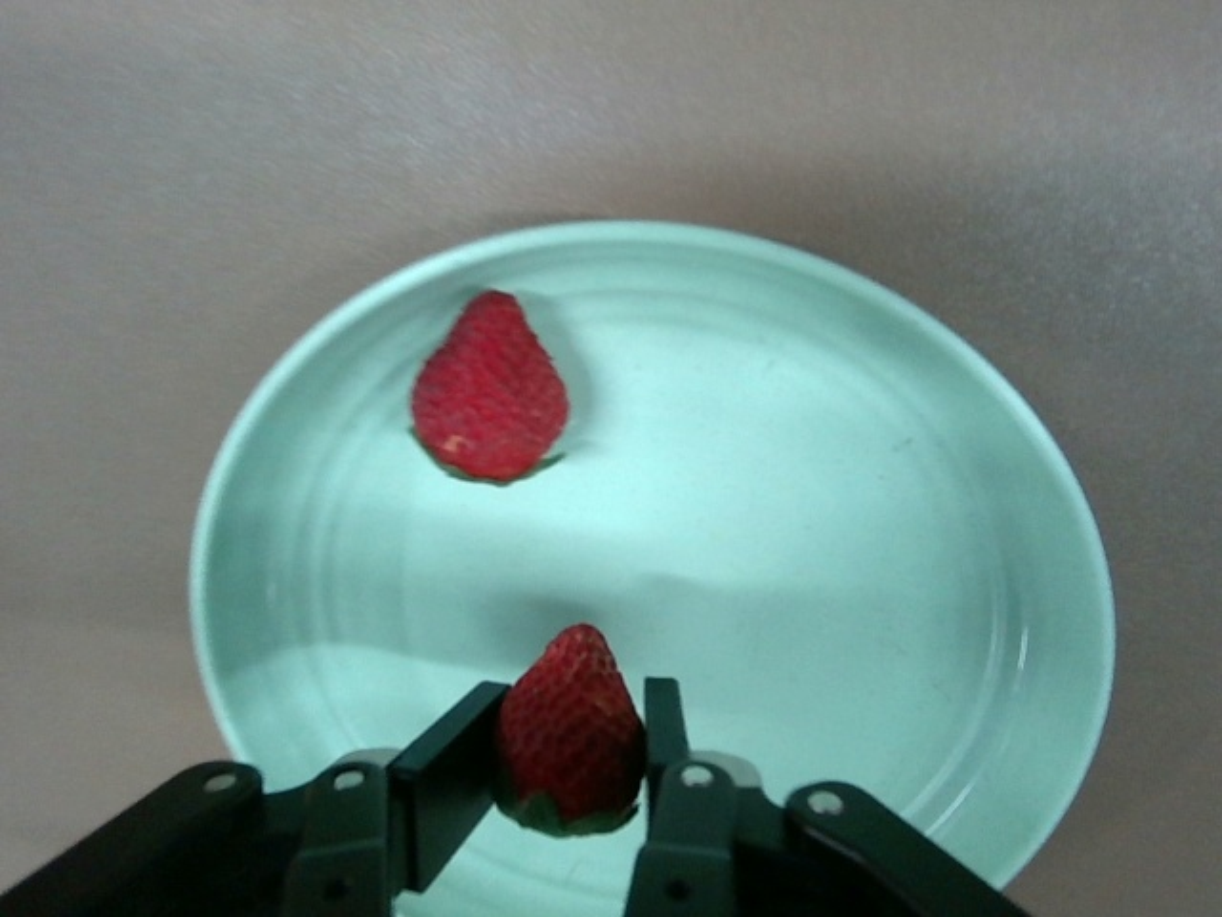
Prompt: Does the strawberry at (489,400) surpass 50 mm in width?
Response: no

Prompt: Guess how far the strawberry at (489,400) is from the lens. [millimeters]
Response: 138 mm

